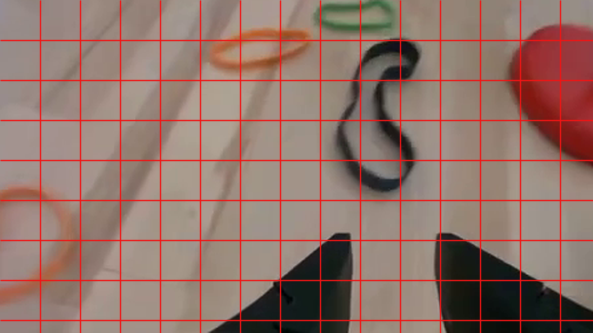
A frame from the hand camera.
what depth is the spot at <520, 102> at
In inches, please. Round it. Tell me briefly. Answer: The depth at the spot at <520, 102> is 13 inches.
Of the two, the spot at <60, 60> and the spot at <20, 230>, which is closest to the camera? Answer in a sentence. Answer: Out of the spot at <60, 60> and the spot at <20, 230>, closest to the camera is the spot at <20, 230>.
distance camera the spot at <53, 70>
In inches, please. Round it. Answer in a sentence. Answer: The spot at <53, 70> lies at roughly 11 inches from the camera.
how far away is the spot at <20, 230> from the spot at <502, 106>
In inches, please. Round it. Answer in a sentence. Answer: Going straight from the spot at <502, 106> to the spot at <20, 230> covers 13 inches.
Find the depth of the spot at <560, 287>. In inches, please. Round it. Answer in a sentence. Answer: Seen from the camera, the spot at <560, 287> lies at a depth of 10 inches.
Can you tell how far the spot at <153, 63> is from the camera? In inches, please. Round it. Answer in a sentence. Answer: The spot at <153, 63> appears at a camera distance of 12 inches.
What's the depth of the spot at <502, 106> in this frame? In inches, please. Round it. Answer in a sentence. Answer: The spot at <502, 106> lies at roughly 13 inches from the camera.
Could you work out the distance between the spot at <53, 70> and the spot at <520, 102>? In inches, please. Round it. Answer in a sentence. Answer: The segment joining the spot at <53, 70> and the spot at <520, 102> has a length of 13 inches.
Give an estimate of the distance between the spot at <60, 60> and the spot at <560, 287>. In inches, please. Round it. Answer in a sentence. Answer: The segment joining the spot at <60, 60> and the spot at <560, 287> has a length of 14 inches.
